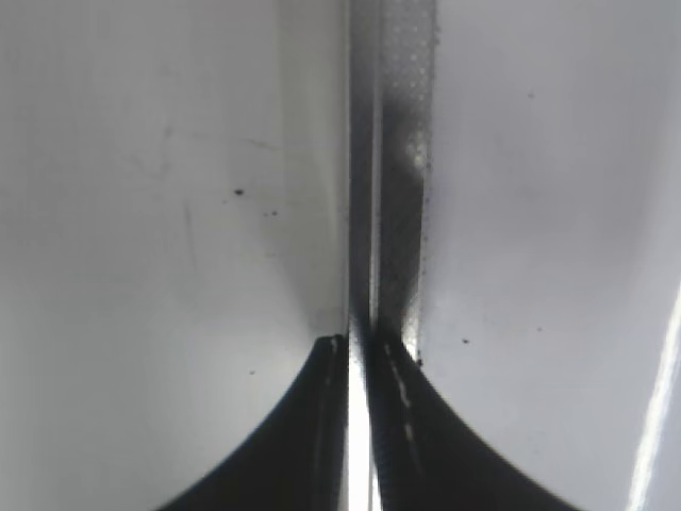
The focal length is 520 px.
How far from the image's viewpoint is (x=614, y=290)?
0.369 ft

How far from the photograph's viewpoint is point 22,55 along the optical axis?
0.098 m

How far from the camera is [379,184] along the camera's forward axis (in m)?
0.104

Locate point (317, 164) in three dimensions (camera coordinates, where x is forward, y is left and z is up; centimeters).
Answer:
(10.5, 0.5, 1.5)

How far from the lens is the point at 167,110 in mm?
101

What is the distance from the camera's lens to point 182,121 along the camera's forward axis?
10.2 cm

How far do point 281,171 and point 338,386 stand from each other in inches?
1.70

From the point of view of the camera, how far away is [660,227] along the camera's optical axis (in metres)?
0.108

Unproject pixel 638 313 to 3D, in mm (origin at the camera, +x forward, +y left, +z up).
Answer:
(115, -65, -16)

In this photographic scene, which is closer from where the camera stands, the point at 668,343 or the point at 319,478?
the point at 319,478

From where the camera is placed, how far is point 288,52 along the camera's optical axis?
0.319 feet

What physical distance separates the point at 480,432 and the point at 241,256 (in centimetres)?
7.0

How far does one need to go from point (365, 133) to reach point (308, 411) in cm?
5.2

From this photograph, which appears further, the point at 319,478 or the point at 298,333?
the point at 298,333

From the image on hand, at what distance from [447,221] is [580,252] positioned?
0.029 meters

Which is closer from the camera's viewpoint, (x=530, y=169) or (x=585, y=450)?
(x=530, y=169)

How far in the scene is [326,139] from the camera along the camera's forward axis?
10.3cm
